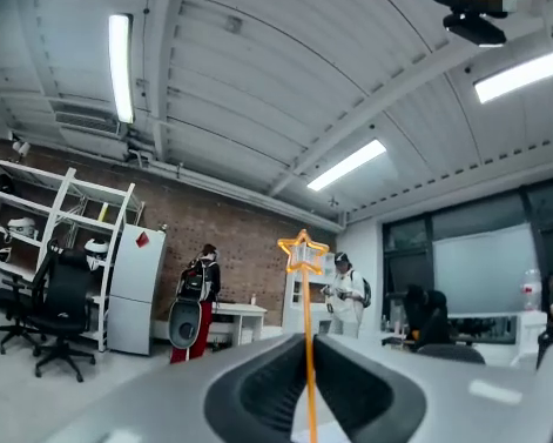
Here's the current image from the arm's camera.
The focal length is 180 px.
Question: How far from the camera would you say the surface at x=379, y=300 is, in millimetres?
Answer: 2729 millimetres

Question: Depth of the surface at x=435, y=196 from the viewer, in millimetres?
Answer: 2173 millimetres

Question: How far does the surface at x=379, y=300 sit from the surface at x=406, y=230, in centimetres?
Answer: 146.6 centimetres

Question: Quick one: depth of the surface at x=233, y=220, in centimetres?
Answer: 315.6 centimetres

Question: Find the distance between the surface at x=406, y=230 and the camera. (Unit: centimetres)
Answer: 285.8 centimetres

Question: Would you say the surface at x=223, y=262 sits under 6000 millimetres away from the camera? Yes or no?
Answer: yes

